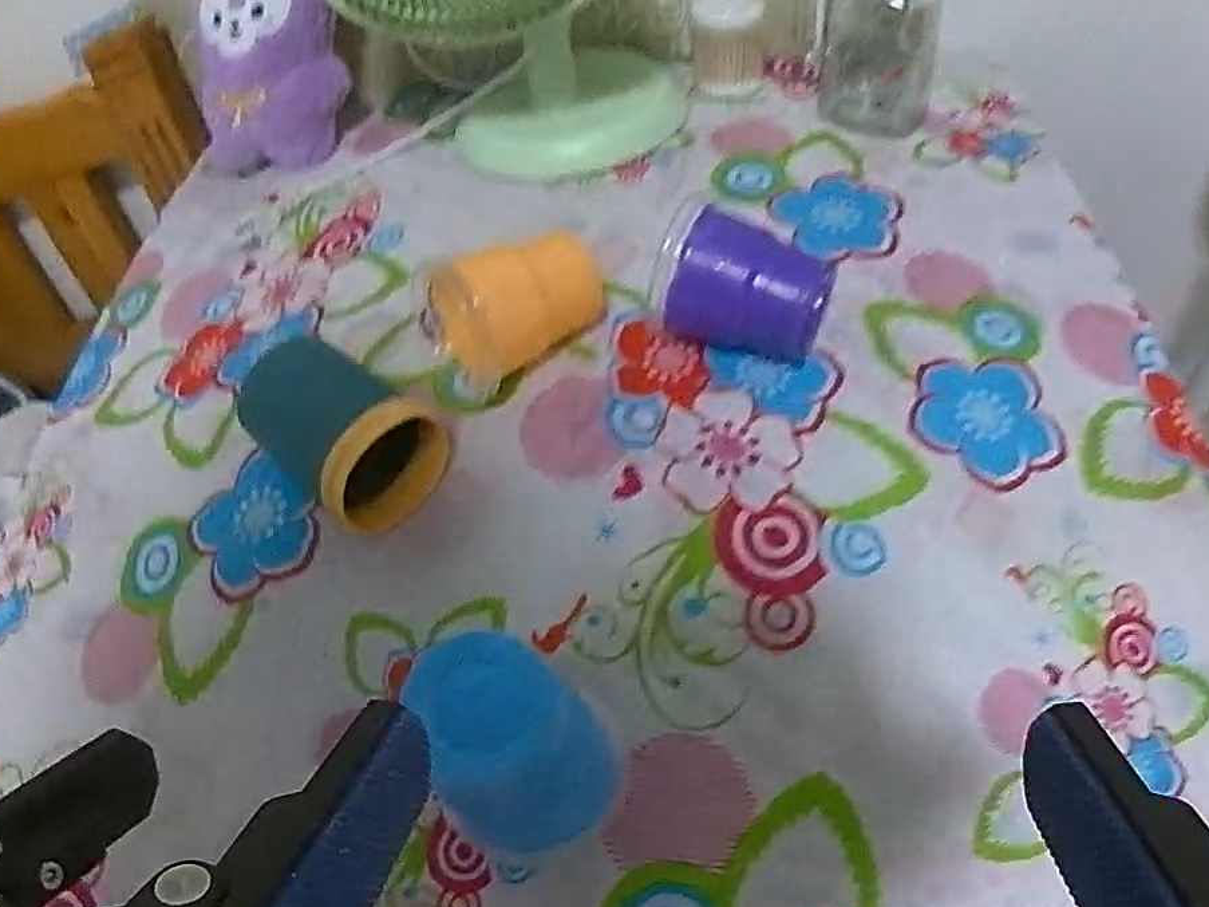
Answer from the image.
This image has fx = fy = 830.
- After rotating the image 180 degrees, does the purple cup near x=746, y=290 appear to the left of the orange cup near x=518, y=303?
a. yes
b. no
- a. yes
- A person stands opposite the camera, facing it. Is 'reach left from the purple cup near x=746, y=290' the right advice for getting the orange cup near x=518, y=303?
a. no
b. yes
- a. no
